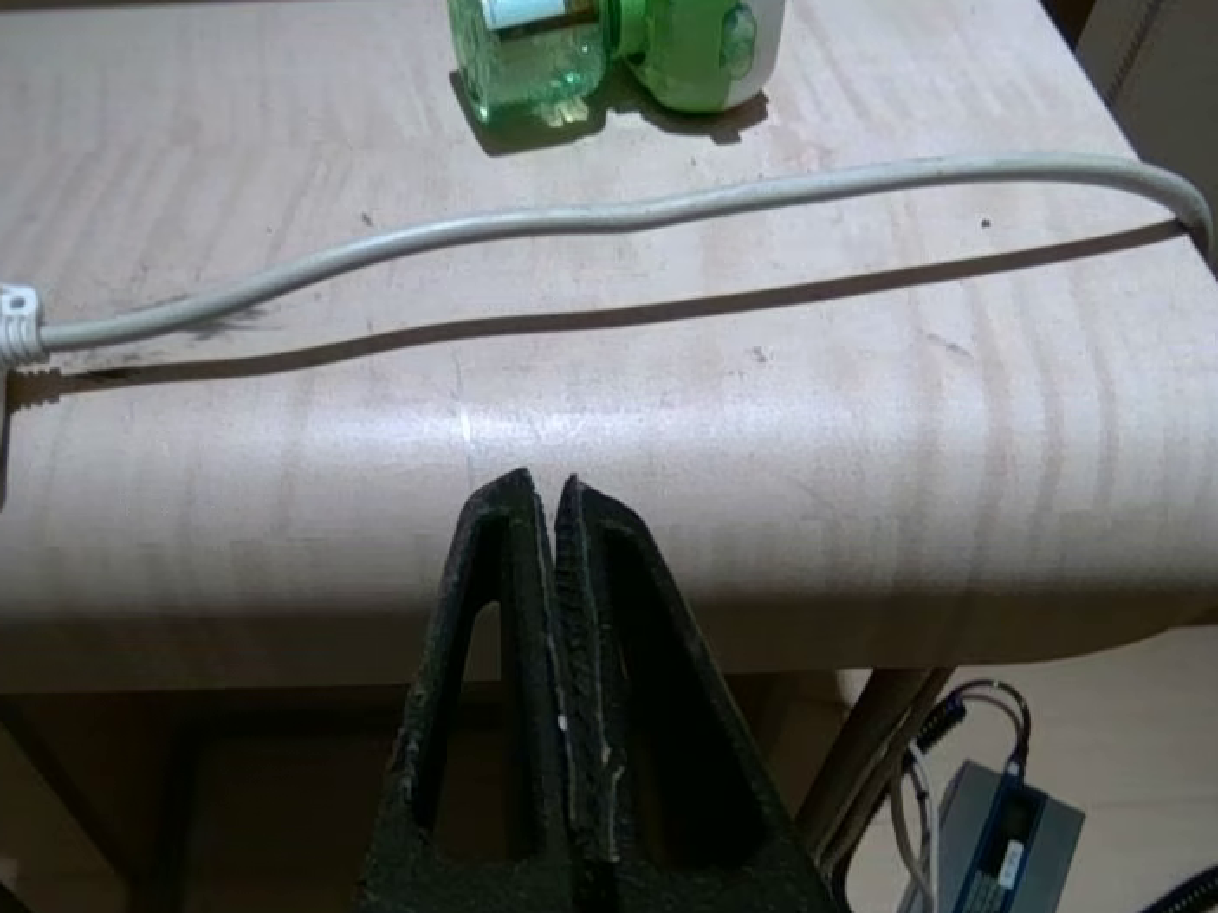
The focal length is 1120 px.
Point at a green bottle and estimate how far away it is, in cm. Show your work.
Pixel: (574, 2)
Endpoints: (453, 27), (778, 27)
Size in pixels = 778 − 453 = 325 px
True size ≈ 8.7 cm
Distance = focal length × true size ÷ size in pixels = 1120 × 8.7 ÷ 325 = 30.0 cm
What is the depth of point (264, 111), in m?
0.33
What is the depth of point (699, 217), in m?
0.28
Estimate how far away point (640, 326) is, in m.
0.27
